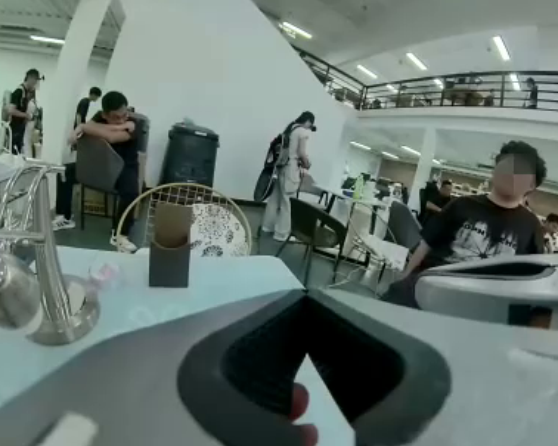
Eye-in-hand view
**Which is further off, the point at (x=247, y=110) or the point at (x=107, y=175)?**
the point at (x=247, y=110)

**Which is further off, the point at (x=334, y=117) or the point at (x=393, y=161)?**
the point at (x=393, y=161)

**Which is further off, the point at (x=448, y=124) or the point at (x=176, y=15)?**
the point at (x=448, y=124)

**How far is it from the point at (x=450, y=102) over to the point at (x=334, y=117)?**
2.73 metres

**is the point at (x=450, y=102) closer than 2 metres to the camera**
no

